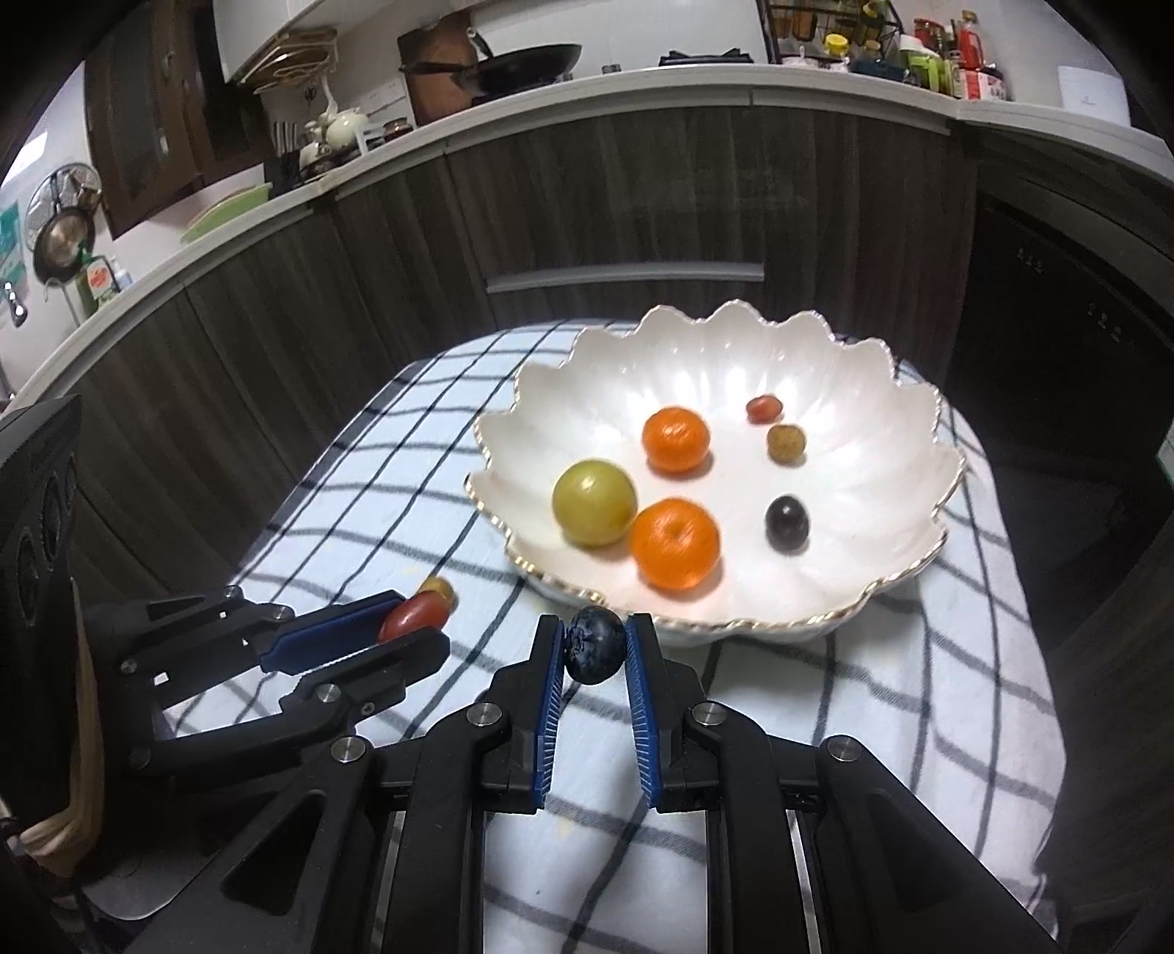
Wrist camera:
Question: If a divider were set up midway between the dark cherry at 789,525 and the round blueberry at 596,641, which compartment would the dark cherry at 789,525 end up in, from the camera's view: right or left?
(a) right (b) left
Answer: (a) right

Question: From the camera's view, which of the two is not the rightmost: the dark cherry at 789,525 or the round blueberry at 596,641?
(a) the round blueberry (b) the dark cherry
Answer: (a) the round blueberry

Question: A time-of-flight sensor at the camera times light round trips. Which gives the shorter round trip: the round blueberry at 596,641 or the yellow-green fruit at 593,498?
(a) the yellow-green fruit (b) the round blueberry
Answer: (b) the round blueberry

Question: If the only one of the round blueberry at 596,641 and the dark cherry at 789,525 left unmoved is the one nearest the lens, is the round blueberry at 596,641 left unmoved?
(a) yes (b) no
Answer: (a) yes

